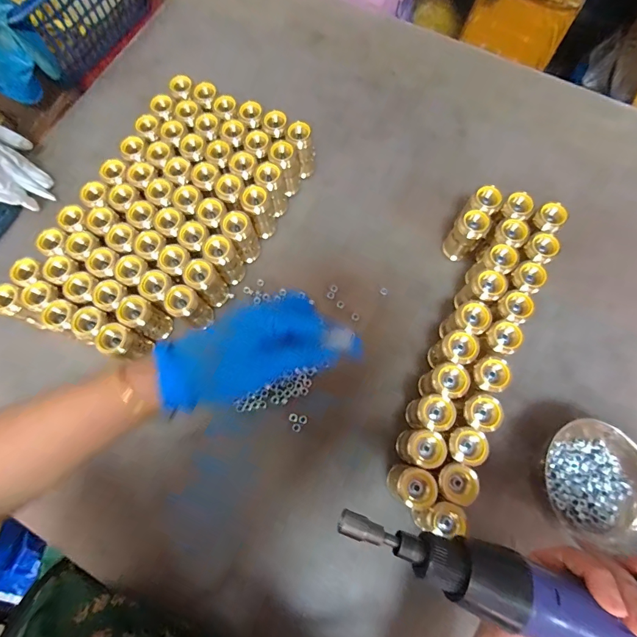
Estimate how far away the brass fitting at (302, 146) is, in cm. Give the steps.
Opposite edges: (293, 122), (312, 173)
Real size ≈ 6.6 cm
Size in pixels = sqrt((312 - 293)^2 + (173 - 122)^2) = 54 px
Focal length ≈ 360 px
Distance = focal length * real size / size in pixels = 360 * 6.6 / 54 = 44.0 cm
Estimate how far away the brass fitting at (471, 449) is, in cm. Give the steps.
Opposite edges: (448, 447), (489, 447)
Real size ≈ 3.5 cm
Size in pixels = 489 - 448 = 41 px
Distance = focal length * real size / size in pixels = 360 * 3.5 / 41 = 30.7 cm
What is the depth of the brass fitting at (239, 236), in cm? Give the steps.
Opposite edges: (226, 214), (258, 255)
Real size ≈ 5.9 cm
Size in pixels = sqrt((258 - 226)^2 + (255 - 214)^2) = 52 px
Distance = focal length * real size / size in pixels = 360 * 5.9 / 52 = 40.8 cm
